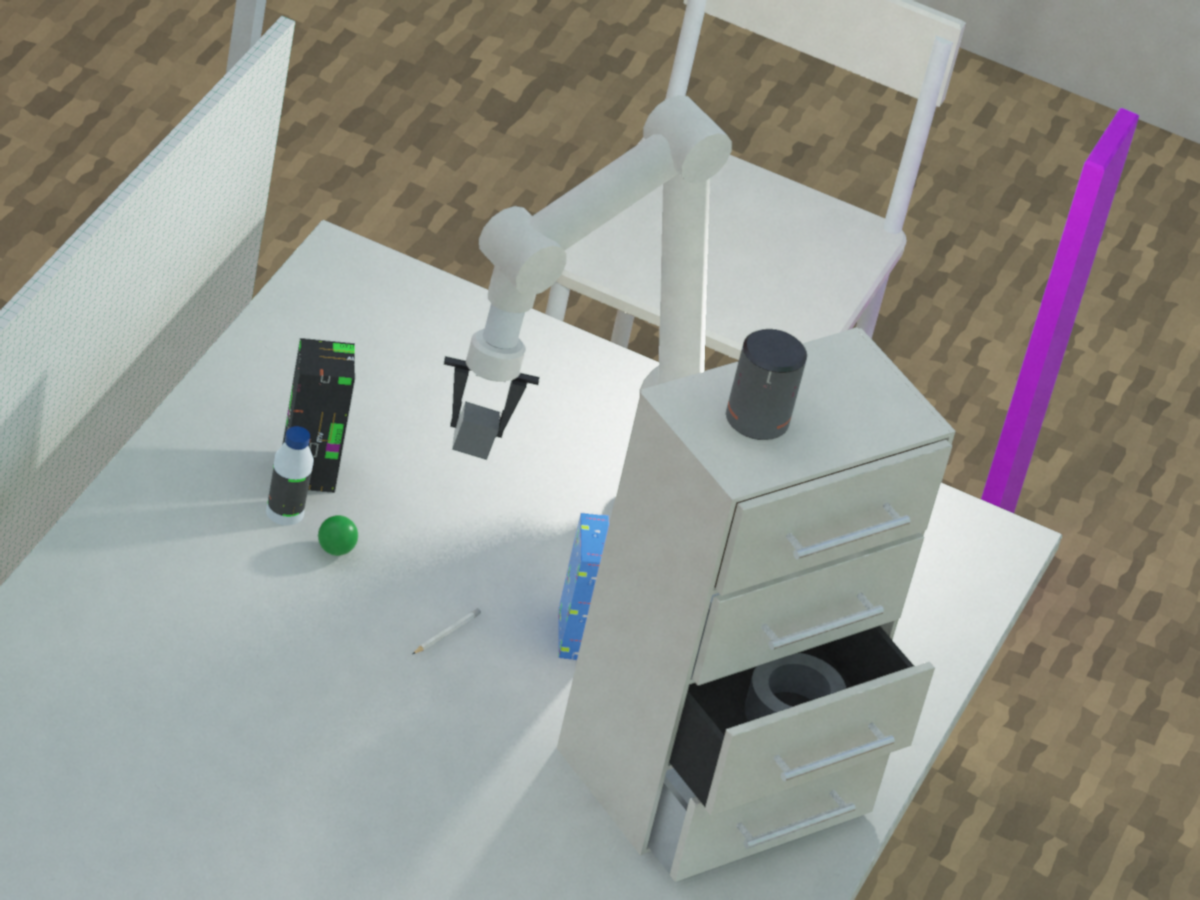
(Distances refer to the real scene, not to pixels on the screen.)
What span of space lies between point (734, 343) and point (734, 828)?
134.0cm

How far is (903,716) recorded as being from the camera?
5250 mm

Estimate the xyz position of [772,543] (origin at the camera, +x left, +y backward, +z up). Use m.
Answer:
(-0.195, -5.004, -0.106)

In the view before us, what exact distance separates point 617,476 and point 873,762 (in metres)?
0.657

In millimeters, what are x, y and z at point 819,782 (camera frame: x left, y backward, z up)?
(-263, -5302, -398)

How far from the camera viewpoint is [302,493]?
5.603 m

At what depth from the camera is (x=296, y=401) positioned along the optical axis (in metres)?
5.583

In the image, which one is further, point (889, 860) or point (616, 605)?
point (889, 860)

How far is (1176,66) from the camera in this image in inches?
305.26

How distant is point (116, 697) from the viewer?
5.351 m

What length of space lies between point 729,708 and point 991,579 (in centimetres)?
62.0

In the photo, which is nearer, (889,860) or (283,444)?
(283,444)

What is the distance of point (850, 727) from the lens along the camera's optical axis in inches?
204.77

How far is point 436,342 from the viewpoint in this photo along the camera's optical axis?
5.949 meters

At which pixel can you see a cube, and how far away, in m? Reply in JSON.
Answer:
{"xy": [476, 430], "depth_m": 5.390}

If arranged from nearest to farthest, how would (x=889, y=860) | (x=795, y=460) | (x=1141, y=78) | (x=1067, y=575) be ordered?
(x=795, y=460), (x=889, y=860), (x=1067, y=575), (x=1141, y=78)

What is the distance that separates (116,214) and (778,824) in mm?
1145

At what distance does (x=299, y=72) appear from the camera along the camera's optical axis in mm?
7530

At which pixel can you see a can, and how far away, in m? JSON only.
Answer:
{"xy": [766, 384], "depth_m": 4.950}
